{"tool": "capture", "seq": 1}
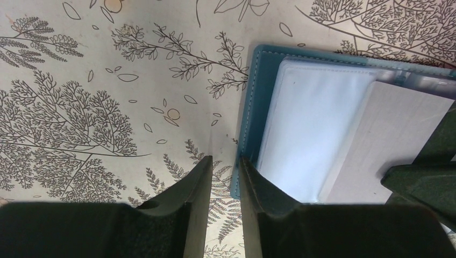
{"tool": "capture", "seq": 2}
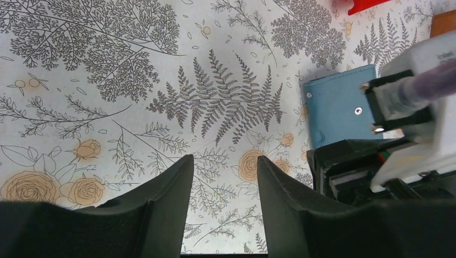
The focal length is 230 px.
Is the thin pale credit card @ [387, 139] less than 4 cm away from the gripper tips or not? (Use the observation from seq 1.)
no
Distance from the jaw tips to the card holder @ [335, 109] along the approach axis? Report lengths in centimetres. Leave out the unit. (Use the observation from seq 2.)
12.3
